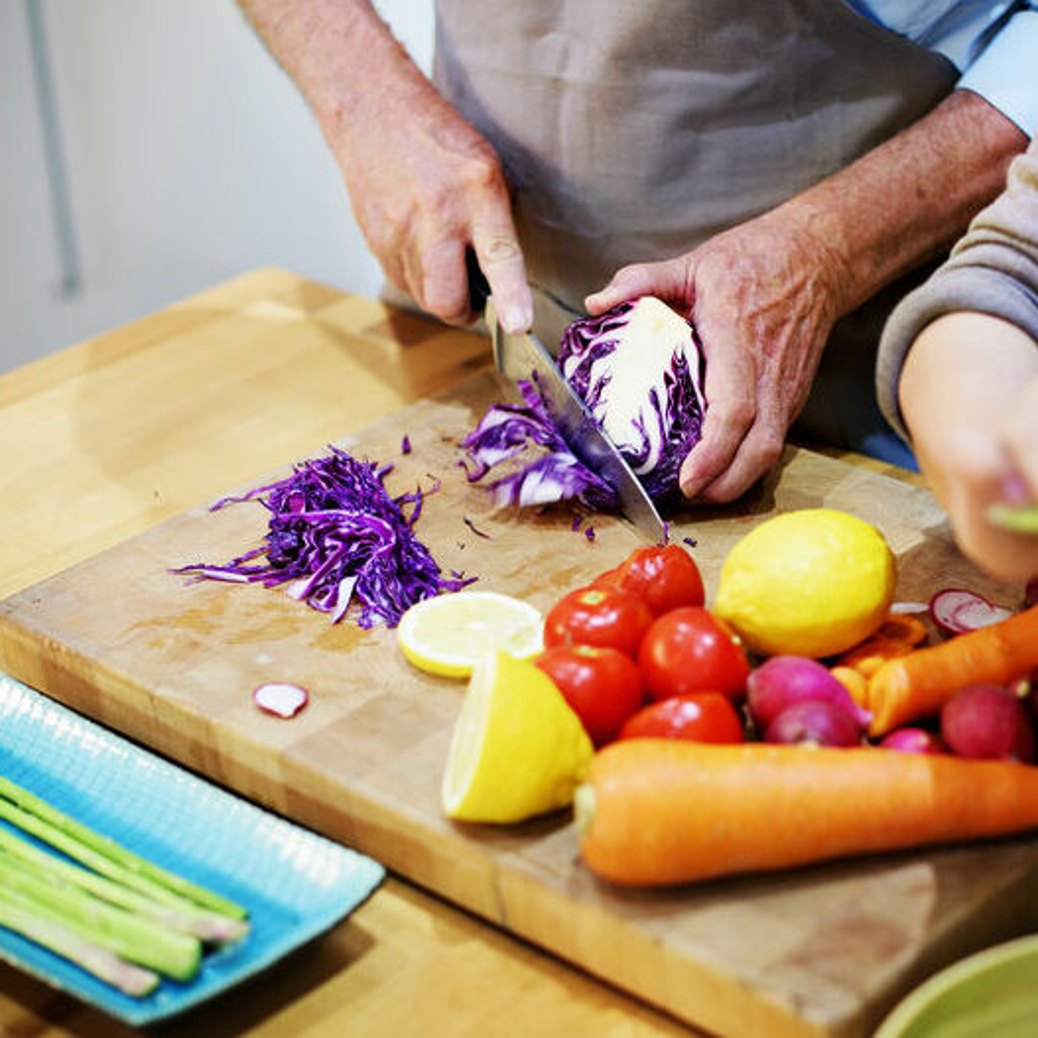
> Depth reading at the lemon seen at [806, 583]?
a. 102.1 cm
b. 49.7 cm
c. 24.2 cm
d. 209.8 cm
a
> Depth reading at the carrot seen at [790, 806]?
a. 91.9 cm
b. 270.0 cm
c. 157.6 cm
a
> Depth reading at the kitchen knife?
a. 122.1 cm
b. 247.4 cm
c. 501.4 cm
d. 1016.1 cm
a
